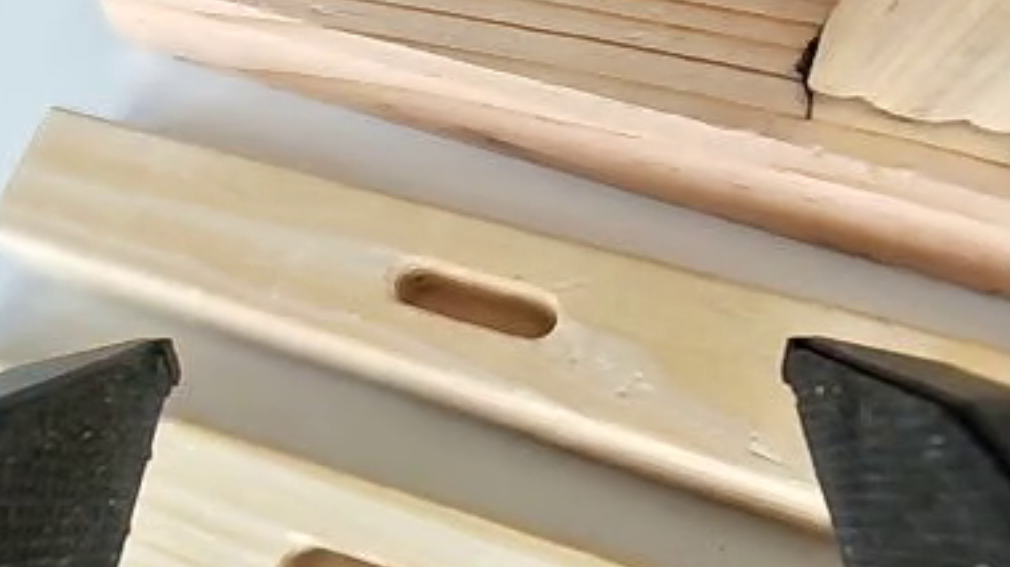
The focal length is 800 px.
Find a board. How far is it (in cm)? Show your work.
Pixel: (616, 358)
Opposite edges: (531, 432), (579, 246)
Size in the image = √((579 - 531)² + (432 - 246)²) = 192 px
True size ≈ 3.4 cm
Distance = focal length · true size / size in the image = 800 · 3.4 / 192 = 14.2 cm
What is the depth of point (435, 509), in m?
0.128
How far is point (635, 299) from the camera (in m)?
0.138
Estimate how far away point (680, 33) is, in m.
0.157
